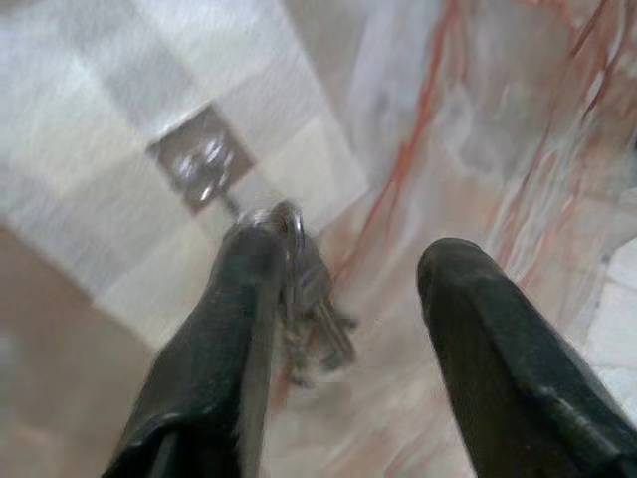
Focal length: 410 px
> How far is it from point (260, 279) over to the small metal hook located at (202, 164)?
49 mm
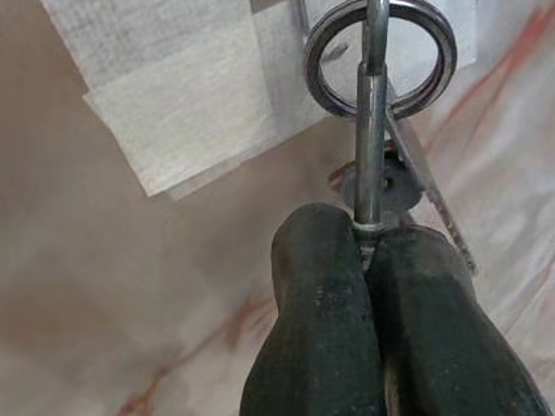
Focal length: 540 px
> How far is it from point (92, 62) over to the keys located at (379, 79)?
52 mm
